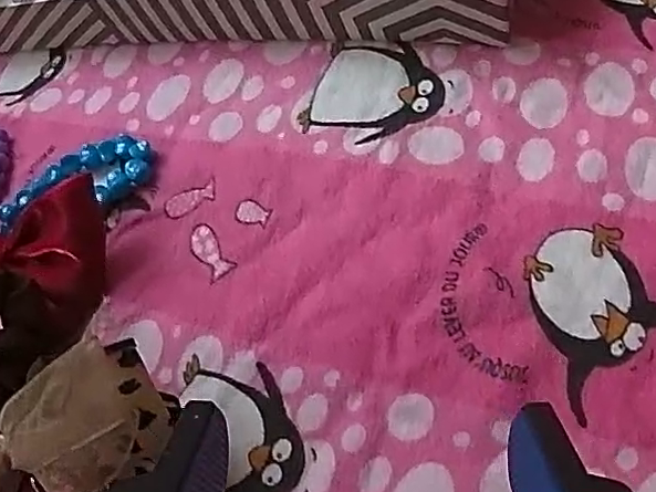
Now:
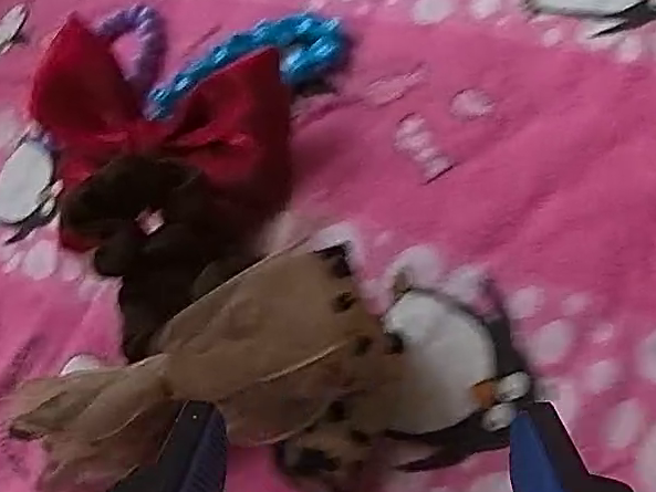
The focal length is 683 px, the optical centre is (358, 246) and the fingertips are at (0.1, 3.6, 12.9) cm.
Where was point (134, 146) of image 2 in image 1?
out of view
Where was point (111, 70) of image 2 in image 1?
out of view
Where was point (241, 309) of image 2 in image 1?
[54, 393]
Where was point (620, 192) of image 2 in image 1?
[371, 280]
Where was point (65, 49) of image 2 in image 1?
out of view
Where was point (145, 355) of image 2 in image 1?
out of view
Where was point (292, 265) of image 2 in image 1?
[89, 357]
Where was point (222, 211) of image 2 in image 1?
[50, 314]
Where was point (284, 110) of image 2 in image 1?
[99, 225]
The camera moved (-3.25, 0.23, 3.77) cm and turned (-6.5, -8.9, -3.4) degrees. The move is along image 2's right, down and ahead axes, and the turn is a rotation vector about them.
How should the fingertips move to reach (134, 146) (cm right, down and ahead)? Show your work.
Same point in image 1: out of view, so can't triangulate
Depth by eye ≈ 21.1 cm
Right of the camera ≈ -7.2 cm
Down from the camera ≈ -3.2 cm
Offset = (right, down, depth) - fingertips = (-7.2, -3.2, 21.1) - (0.1, 3.6, 12.9) = (-7.3, -6.8, 8.2) cm
Is that point where the fingertips would close? no
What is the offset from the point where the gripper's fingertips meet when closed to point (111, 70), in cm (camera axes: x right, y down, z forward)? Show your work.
Same point in image 1: out of view, so can't triangulate
Depth by eye ≈ 21.1 cm
Right of the camera ≈ -8.2 cm
Down from the camera ≈ -5.9 cm
Offset = (right, down, depth) - fingertips = (-8.2, -5.9, 21.1) - (0.1, 3.6, 12.9) = (-8.3, -9.5, 8.2) cm
Is that point where the fingertips would close? no
